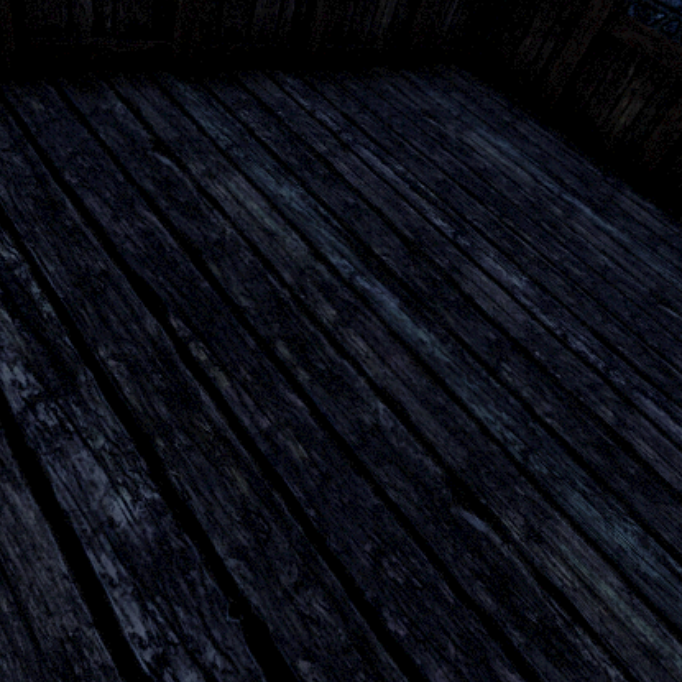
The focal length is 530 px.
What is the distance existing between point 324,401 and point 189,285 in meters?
0.67

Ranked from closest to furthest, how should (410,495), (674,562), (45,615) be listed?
(45,615)
(410,495)
(674,562)

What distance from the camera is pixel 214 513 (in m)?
1.53

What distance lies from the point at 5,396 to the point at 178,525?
23.9 inches

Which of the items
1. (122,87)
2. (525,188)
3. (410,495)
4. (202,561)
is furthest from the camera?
(525,188)

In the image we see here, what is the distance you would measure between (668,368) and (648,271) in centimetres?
86

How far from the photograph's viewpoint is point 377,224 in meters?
2.59

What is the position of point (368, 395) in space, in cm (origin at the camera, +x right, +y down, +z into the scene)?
(11, 18, 192)

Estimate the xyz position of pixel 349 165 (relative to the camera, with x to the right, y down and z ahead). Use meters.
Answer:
(0.05, -1.00, 2.86)

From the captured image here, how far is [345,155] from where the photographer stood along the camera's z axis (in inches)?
115

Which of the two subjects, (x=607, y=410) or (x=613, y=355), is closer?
(x=607, y=410)

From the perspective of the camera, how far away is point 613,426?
2175mm

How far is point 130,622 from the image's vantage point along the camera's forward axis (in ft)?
4.39

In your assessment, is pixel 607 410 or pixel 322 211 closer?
pixel 607 410

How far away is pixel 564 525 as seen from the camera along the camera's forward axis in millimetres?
1812

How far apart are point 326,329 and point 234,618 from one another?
1.01 meters

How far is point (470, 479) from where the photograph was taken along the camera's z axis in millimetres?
1822

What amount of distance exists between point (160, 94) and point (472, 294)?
1.96 meters

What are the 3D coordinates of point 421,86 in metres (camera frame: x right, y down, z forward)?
(0.65, -2.04, 3.94)

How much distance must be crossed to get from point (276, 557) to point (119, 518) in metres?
0.42

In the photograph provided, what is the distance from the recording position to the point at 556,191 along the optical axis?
3453 mm

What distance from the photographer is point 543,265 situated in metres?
2.80

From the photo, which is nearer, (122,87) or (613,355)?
(613,355)
